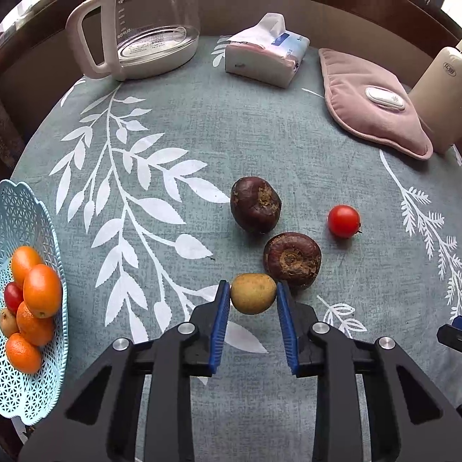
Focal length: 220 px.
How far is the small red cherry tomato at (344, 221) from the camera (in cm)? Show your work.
Physical size ≈ 2.8 cm
Edges: (344, 204), (344, 239)
Size in pixels = 239 - 204 = 35 px
Distance = focal length × physical size / size in pixels = 220 × 2.8 / 35 = 17.6 cm
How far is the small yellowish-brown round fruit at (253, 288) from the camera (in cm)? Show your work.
Physical size ≈ 2.4 cm
Edges: (253, 273), (253, 315)
Size in pixels = 315 - 273 = 42 px
Distance = focal length × physical size / size in pixels = 220 × 2.4 / 42 = 12.6 cm
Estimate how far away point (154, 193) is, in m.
0.171
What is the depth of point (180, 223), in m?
0.166
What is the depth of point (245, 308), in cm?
11.9
